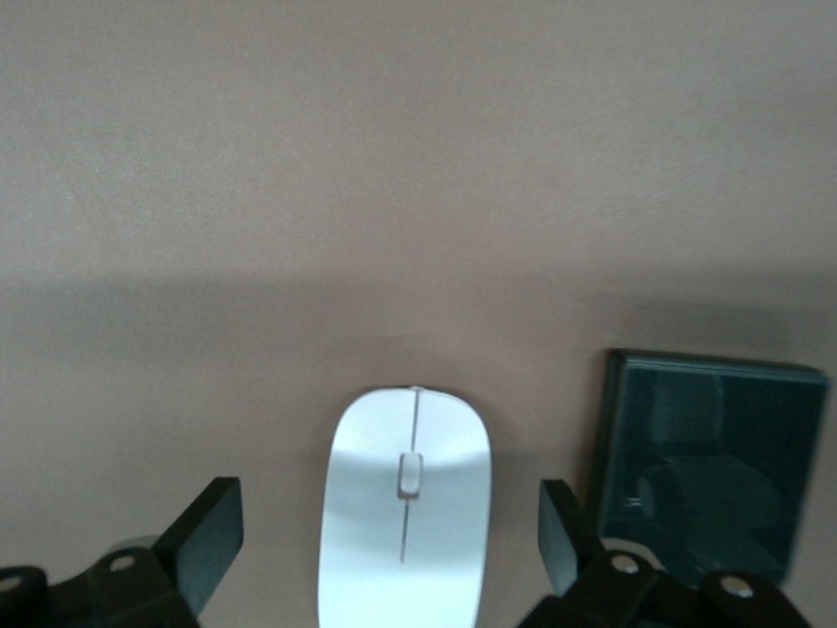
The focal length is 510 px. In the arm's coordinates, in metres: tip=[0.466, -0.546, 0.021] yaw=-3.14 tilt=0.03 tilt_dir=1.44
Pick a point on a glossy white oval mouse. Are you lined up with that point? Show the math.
Glossy white oval mouse: at (407, 514)
Going straight down, the gripper lands at: (391, 505)
Offset right in the picture ≈ 0.005 m
Offset up in the picture ≈ -0.003 m
Picture right, in the arm's axes = (cos(yaw), sin(yaw)) = (cos(-3.14), sin(-3.14)) = (-1.000, -0.002)
Picture up, in the arm's axes = (-sin(yaw), cos(yaw)) = (0.002, -1.000)
Move = offset right × picture right + offset up × picture up = 0.005 × (-1.000, -0.002) + (-0.003) × (0.002, -1.000) = (-0.005, 0.003) m
New position = tip + move = (0.466, -0.546) + (-0.005, 0.003) = (0.461, -0.543) m
Distance to move = √((-0.005)² + 0.003²) = 0.006 m
Lined up (within 0.02 m)? 0.006 < 0.02, so yes
